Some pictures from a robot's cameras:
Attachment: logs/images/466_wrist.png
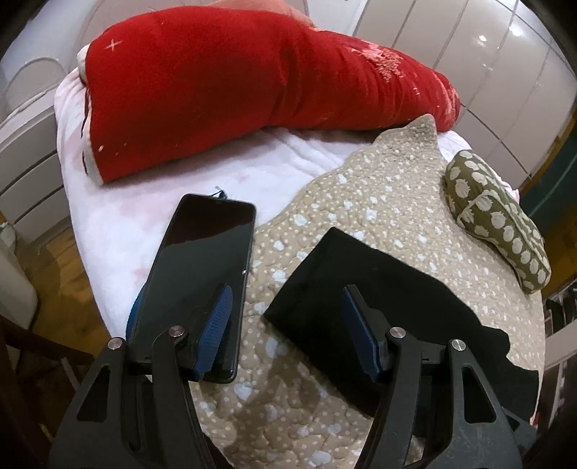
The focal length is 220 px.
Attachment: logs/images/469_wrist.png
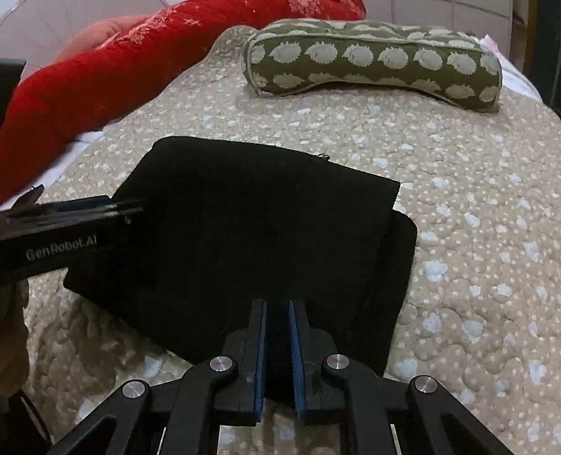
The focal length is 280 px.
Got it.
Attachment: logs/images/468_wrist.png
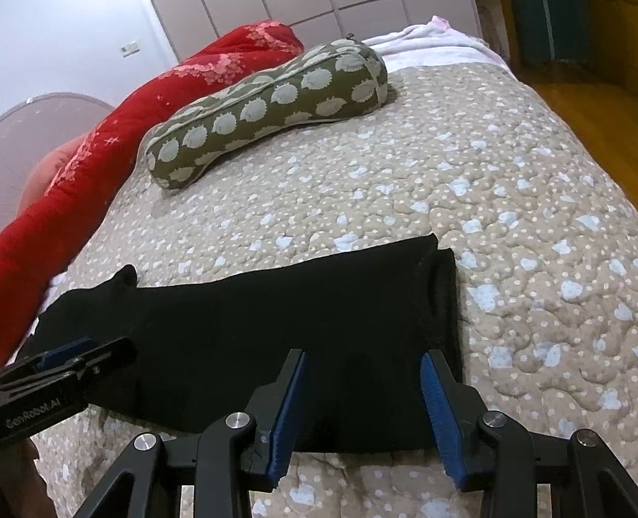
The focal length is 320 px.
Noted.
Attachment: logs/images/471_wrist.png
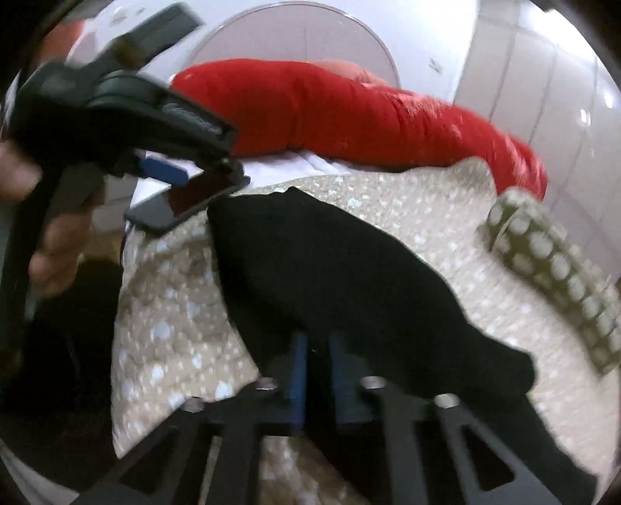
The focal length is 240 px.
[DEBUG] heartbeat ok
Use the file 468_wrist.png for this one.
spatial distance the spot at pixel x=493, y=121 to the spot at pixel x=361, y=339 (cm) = 25.9
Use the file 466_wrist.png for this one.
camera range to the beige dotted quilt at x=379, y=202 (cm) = 27.7
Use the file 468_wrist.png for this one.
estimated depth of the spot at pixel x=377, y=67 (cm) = 38.8
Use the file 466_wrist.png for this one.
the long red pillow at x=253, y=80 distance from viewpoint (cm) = 17.7
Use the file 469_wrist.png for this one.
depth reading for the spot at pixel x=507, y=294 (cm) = 13.5
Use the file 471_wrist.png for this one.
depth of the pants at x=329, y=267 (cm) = 15.9
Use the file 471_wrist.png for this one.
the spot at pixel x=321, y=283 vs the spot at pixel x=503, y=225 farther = spot at pixel x=503, y=225
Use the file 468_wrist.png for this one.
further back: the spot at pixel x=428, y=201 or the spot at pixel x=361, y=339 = spot at pixel x=428, y=201
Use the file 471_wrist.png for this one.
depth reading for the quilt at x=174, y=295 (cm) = 15.1
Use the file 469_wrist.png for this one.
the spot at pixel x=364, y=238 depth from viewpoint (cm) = 13.9
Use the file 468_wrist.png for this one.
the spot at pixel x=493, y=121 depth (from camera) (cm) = 26.2
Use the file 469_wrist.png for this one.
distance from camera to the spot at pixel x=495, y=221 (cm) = 17.8
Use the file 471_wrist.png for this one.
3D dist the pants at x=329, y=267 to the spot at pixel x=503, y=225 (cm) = 31.0
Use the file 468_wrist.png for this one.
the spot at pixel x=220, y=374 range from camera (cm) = 16.8
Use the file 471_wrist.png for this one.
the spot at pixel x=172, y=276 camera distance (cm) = 16.1
